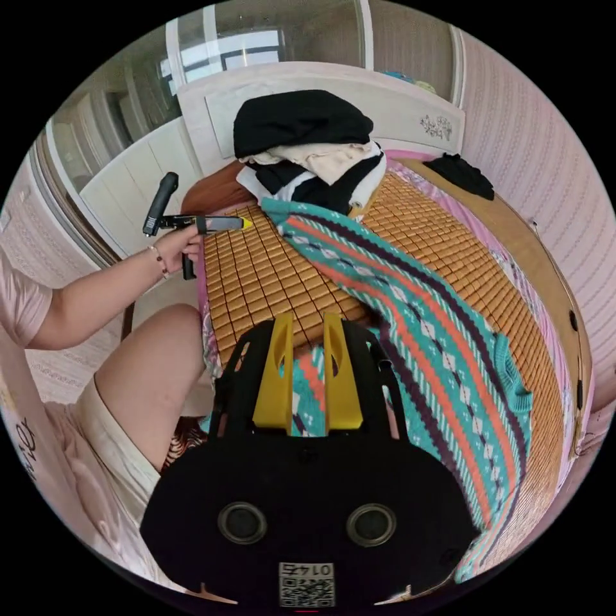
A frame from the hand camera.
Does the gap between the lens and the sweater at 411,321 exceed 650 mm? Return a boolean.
false
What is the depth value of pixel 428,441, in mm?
223
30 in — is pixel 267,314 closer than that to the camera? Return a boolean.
true
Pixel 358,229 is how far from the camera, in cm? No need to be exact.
39
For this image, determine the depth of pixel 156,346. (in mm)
265
